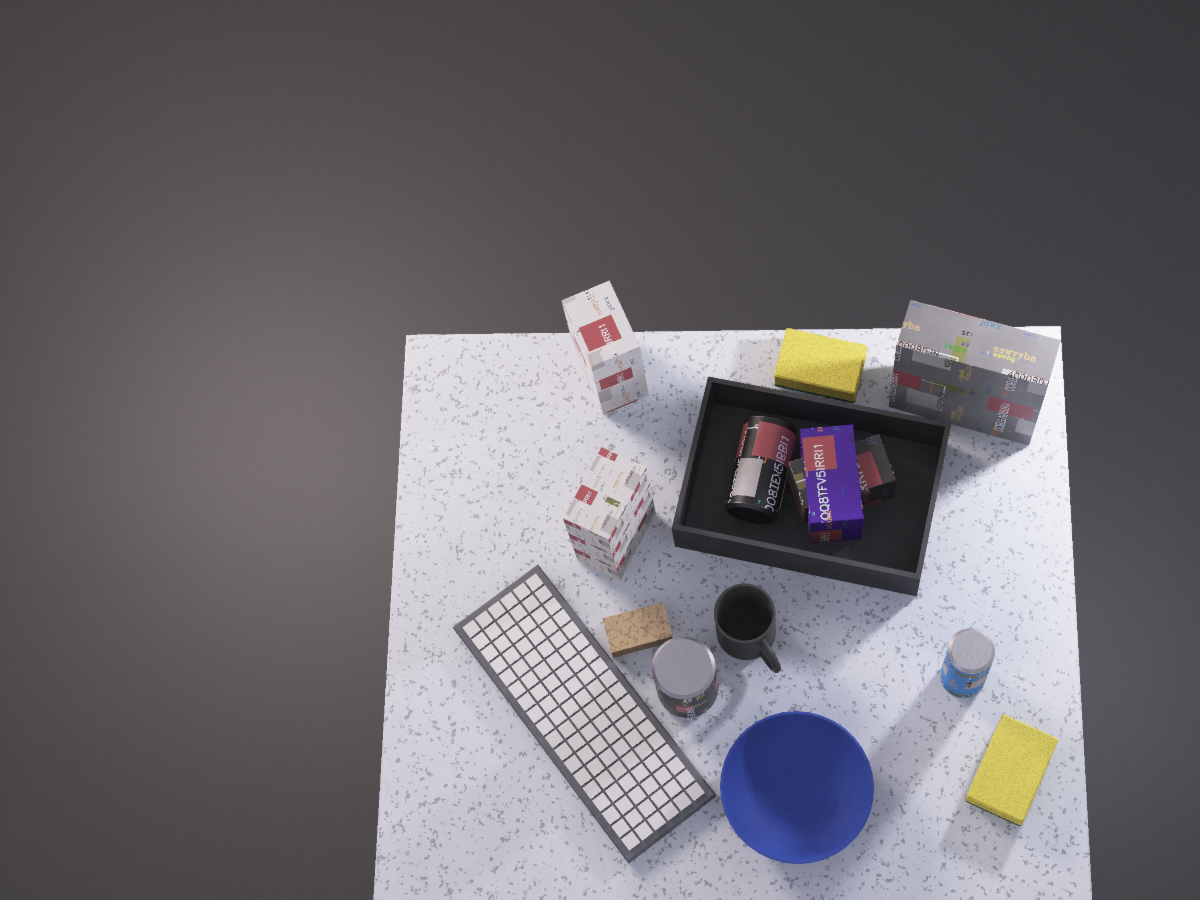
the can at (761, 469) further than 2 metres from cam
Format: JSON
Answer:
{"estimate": true}
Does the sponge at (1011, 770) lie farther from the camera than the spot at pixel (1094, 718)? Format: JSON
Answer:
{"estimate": false}
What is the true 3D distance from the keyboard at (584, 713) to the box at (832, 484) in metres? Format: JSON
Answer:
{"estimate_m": 0.40}
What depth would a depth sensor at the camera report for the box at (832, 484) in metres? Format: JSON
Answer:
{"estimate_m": 2.46}
